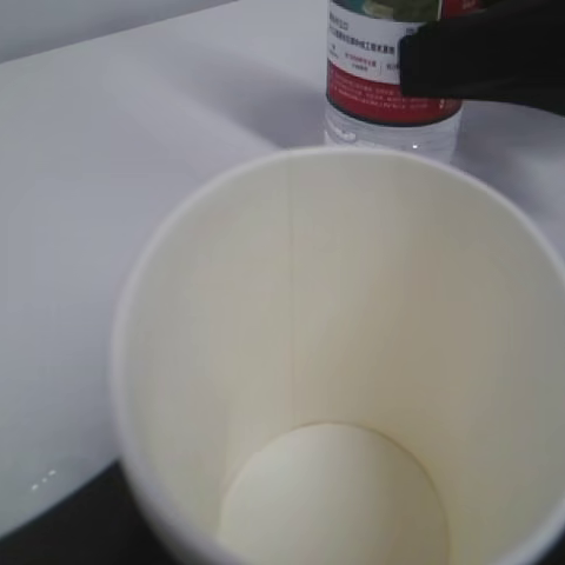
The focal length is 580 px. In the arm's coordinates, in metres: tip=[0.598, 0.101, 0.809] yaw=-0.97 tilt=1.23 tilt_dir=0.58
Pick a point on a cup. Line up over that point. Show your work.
Cup: pixel (390, 452)
Where the gripper would land: (337, 514)
Gap right in the image ≈ 0.015 m
Gap up in the image ≈ 0.016 m
Image right, in the arm's axes = (cos(yaw), sin(yaw)) = (cos(-0.97), sin(-0.97)) = (0.565, -0.825)
Image up, in the arm's axes = (-sin(yaw), cos(yaw)) = (0.825, 0.565)
Move = gap right × image right + gap up × image up = 0.015 × (0.565, -0.825) + 0.016 × (0.825, 0.565) = (0.022, -0.003) m
New position = tip + move = (0.598, 0.101) + (0.022, -0.003) = (0.620, 0.098) m
Length of the move = √(0.022² + (-0.003)²) = 0.022 m
Already lined up (within 0.02 m)? 0.022 ≥ 0.02, so no
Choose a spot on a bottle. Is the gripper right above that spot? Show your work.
Bottle: pixel (369, 114)
Where the gripper would land: (337, 514)
Gap right in the image ≈ 0.011 m
Gap up in the image ≈ 0.163 m
Image right, in the arm's axes = (cos(yaw), sin(yaw)) = (cos(-0.97), sin(-0.97)) = (0.565, -0.825)
Image up, in the arm's axes = (-sin(yaw), cos(yaw)) = (0.825, 0.565)
Move = gap right × image right + gap up × image up = 0.011 × (0.565, -0.825) + 0.163 × (0.825, 0.565) = (0.141, 0.083) m
New position = tip + move = (0.598, 0.101) + (0.141, 0.083) = (0.739, 0.184) m
Length of the move = √(0.141² + 0.083²) = 0.164 m
Lined up (within 0.02 m)? 0.164 ≥ 0.02, so no
